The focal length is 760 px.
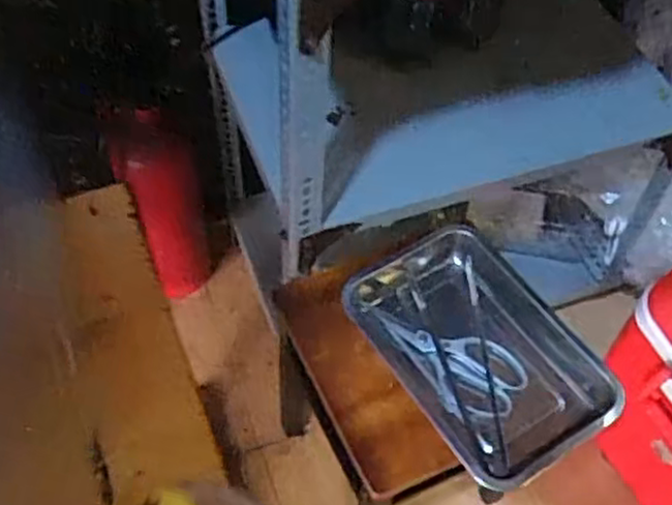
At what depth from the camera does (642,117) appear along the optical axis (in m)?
1.241

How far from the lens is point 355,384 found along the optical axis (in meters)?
0.884

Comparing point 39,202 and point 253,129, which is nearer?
point 39,202

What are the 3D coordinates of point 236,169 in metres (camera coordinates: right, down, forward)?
(-0.171, -0.142, 1.304)

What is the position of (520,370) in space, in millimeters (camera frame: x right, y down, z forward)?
(222, 143, 913)

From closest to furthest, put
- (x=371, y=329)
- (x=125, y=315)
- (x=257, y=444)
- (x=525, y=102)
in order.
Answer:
(x=125, y=315) → (x=371, y=329) → (x=525, y=102) → (x=257, y=444)

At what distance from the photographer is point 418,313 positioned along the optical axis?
3.117 feet

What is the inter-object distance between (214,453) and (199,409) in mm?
39

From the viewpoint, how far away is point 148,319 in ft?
2.105

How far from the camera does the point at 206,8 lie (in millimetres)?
1084

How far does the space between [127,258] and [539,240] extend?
0.861 m

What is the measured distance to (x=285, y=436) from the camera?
1.265 m

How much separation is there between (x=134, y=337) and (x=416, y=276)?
44.1 cm

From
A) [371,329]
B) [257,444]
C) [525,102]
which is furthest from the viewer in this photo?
[257,444]

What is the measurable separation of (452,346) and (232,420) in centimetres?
49.9

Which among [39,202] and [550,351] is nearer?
[39,202]

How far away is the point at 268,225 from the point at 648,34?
0.732m

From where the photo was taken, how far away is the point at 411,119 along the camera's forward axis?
3.684 feet

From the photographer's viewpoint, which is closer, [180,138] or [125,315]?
[125,315]

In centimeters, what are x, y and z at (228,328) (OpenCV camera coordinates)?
(-19.5, 13.8, 137.1)

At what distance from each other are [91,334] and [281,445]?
0.702 metres

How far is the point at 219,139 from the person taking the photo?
4.117ft

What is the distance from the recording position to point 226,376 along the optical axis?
1329 mm
